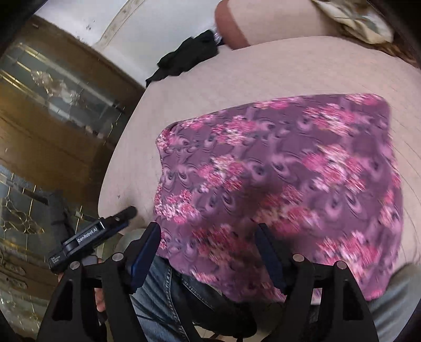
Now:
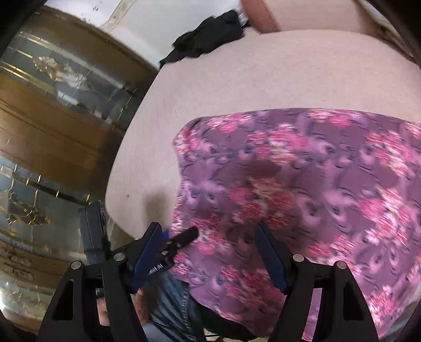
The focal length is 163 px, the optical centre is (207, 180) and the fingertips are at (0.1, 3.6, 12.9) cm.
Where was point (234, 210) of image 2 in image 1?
[200, 183]
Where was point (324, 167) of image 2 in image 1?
[267, 139]
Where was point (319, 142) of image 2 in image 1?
[263, 123]
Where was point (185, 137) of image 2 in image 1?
[165, 136]
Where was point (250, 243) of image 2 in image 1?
[213, 206]
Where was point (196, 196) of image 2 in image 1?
[172, 178]
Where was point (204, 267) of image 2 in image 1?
[179, 236]
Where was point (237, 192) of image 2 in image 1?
[203, 169]
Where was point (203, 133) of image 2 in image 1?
[178, 132]
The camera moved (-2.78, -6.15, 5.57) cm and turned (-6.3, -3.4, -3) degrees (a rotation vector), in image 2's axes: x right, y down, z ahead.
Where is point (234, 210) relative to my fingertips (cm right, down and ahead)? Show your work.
In image 1: (200, 183)
Lens distortion: small
Corrected for the turn = (200, 183) rotated by (6.3, 3.4, 3) degrees = (210, 165)
Shift in y = 165 − 210 = -45 px
Pixels from centre = 165 − 180 = -15 px
Depth = (focal length × move down − pixels from centre × move ahead) / shift = (163 × (-6.15) − (-15) × 5.57) / (-45) = (-1002.45 − (-83.55)) / (-45) = -918.9 / (-45) = 20.4 cm
Right of the camera = (x − centre x) × depth / focal length = (234 − 207) × 20.4 / 163 = 3.4 cm
Down from the camera = (y − centre y) × depth / focal length = (210 − 180) × 20.4 / 163 = 3.8 cm
From the fingertips = (right, down, depth) − fingertips = (3.4, 3.8, 20.4) − (0.1, 3.6, 12.9) = (3.3, 0.2, 7.5) cm
Would the fingertips close on that exact spot? no
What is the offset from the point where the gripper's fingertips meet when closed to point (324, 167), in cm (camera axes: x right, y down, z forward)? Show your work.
In image 1: (267, 139)
Lens distortion: noticeable, but triangulation still works here
Corrected for the turn = (267, 139) rotated by (6.3, 3.4, 3) degrees = (283, 122)
Shift in y = 122 − 167 = -45 px
Pixels from centre = 122 − 180 = -58 px
Depth = (focal length × move down − pixels from centre × move ahead) / shift = (163 × (-6.15) − (-58) × 5.57) / (-45) = (-1002.45 − (-323.06)) / (-45) = -679.39 / (-45) = 15.1 cm
Right of the camera ≈ 13.3 cm
Down from the camera ≈ -1.6 cm
From the fingertips = (right, down, depth) − fingertips = (13.3, -1.6, 15.1) − (0.1, 3.6, 12.9) = (13.2, -5.2, 2.2) cm
Would the fingertips close on that exact spot? no
